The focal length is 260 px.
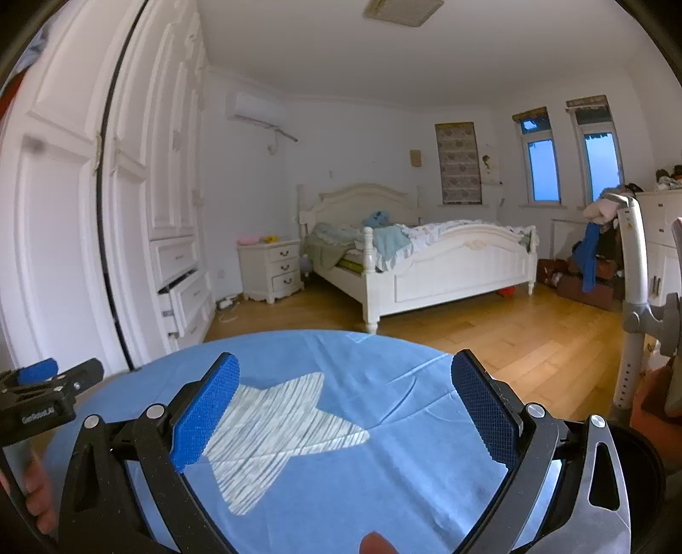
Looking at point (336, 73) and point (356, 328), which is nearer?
point (356, 328)

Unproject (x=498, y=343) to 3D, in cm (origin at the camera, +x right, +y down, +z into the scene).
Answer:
(97.0, 36.5, 141.3)

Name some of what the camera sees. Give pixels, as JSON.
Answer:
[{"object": "grey-white post", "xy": [635, 298]}]

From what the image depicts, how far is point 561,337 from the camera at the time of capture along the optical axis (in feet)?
4.254

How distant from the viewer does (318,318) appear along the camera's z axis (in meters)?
2.087

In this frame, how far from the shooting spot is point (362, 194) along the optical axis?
3.539 meters

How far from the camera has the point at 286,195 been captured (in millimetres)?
3196

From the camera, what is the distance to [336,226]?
3433 millimetres

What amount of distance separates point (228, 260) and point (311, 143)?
194.1 cm

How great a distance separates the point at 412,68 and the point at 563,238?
2.835m

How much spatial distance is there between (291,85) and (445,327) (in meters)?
3.366

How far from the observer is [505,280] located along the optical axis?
6.736 ft

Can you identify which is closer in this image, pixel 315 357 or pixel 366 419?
pixel 366 419

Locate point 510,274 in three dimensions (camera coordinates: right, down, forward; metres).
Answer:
(1.541, -0.097, 2.063)

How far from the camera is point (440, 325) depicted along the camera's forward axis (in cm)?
176.5

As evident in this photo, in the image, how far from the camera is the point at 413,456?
0.188m

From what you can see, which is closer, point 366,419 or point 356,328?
point 366,419

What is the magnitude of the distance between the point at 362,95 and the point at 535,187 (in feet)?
9.323
